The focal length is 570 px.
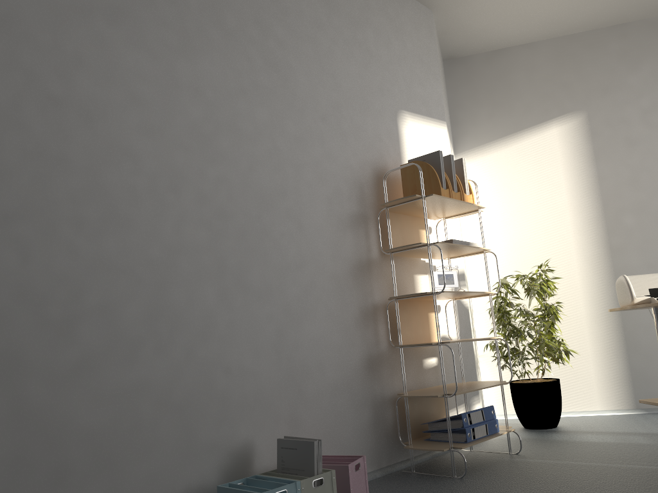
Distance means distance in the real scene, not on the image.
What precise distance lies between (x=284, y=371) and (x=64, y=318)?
99 centimetres

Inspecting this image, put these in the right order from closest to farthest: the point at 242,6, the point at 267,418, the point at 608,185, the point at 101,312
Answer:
the point at 101,312 < the point at 267,418 < the point at 242,6 < the point at 608,185

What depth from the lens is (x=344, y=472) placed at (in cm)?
224

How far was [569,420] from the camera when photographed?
4.02 m

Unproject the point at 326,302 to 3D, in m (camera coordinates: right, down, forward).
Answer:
(-0.01, 0.27, 2.80)

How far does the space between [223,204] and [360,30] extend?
1.63 metres

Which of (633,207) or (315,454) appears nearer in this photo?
(315,454)

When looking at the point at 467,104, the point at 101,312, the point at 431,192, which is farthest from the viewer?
the point at 467,104

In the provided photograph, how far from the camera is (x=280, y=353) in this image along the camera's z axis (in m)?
2.52

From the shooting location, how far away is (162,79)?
232cm

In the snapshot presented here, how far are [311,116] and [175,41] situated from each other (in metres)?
0.81

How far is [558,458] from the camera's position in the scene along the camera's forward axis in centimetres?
290

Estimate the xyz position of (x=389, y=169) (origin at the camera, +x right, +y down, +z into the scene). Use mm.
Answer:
(362, -458, 3395)

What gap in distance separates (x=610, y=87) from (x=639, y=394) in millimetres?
2354

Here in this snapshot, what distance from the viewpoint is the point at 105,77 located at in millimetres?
2137

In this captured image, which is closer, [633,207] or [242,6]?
[242,6]

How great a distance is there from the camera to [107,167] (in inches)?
81.9

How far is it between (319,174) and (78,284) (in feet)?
4.49

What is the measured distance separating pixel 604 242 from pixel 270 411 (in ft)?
10.2

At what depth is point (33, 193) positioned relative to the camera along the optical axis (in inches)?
73.7

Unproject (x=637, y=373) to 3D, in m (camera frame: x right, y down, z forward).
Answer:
(2.25, 0.93, 4.16)

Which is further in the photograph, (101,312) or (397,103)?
(397,103)

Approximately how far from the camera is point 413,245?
287 centimetres
